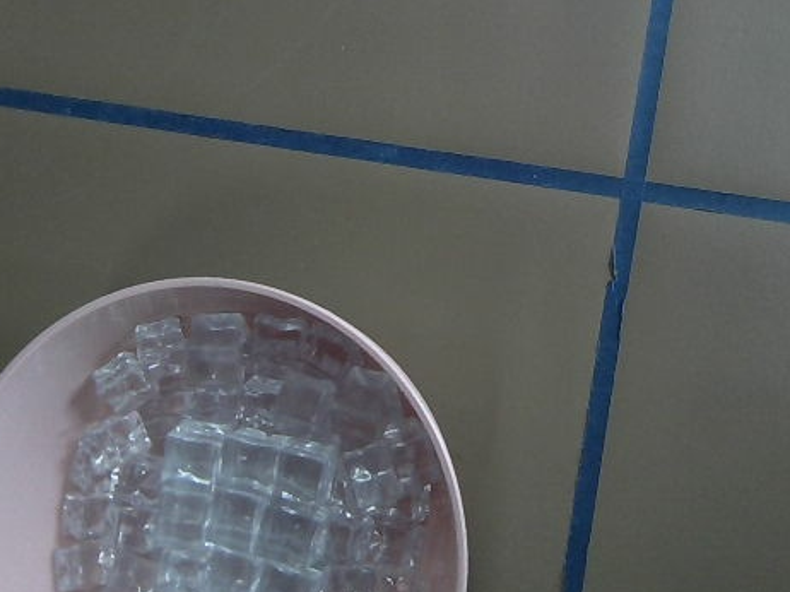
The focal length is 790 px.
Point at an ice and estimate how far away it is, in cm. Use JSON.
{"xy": [79, 563], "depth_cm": 34.1}
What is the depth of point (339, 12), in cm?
39.7
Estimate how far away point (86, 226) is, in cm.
40.2
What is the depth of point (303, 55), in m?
0.398
